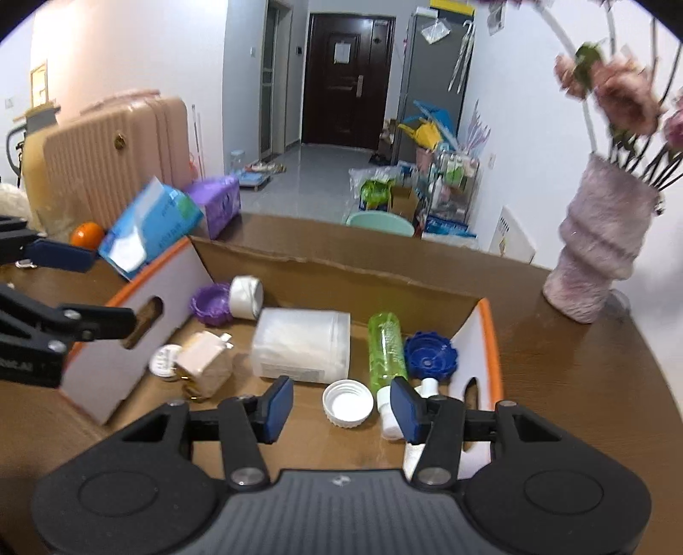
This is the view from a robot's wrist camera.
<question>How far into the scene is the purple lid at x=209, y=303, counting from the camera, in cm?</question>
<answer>approx. 32.8 cm</answer>
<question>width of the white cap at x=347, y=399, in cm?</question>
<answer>approx. 4.1 cm</answer>
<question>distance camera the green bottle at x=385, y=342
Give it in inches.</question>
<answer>approx. 11.2 in</answer>
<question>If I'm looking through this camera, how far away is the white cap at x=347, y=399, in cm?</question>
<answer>approx. 25.5 cm</answer>
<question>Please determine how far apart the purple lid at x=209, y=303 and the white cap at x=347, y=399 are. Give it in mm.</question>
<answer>approx. 185 mm</answer>
